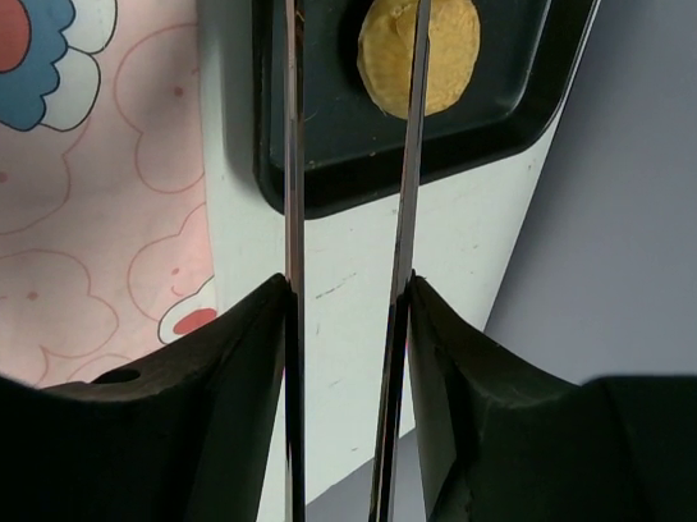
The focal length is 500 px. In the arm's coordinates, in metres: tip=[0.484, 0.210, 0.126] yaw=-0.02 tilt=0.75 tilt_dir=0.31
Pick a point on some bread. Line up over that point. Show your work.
Bread: at (388, 28)
Going straight down, the gripper lands at: (187, 144)
Gap right in the image ≈ 0.087 m
Gap up in the image ≈ 0.038 m
Image right, in the arm's axes = (cos(yaw), sin(yaw)) = (cos(-0.02), sin(-0.02)) = (1.000, -0.020)
Image up, in the arm's axes = (-sin(yaw), cos(yaw)) = (0.020, 1.000)
Move = gap right × image right + gap up × image up = 0.087 × (1.000, -0.020) + 0.038 × (0.020, 1.000) = (0.088, 0.036) m
Target = tip + move = (0.484, 0.210) + (0.088, 0.036) = (0.572, 0.246) m
Distance to move = √(0.088² + 0.036²) = 0.095 m
Lined up before the move (within 0.02 m)? 0.095 ≥ 0.02, so no
